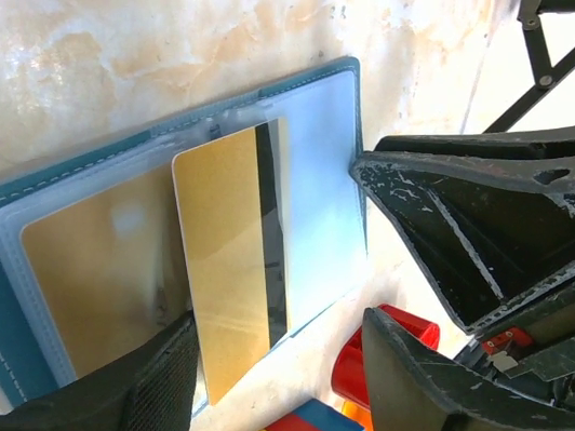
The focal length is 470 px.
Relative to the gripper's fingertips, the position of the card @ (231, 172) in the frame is higher.
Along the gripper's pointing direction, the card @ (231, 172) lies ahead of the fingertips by 2.9 centimeters.
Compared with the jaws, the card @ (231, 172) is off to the left.
